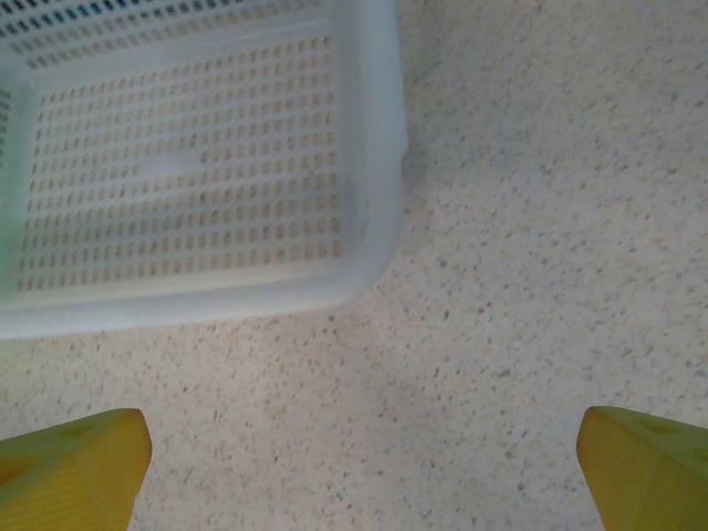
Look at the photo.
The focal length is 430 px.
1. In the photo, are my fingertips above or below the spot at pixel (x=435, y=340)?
below
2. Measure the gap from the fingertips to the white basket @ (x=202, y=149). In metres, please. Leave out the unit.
0.281
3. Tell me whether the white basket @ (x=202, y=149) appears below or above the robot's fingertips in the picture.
above
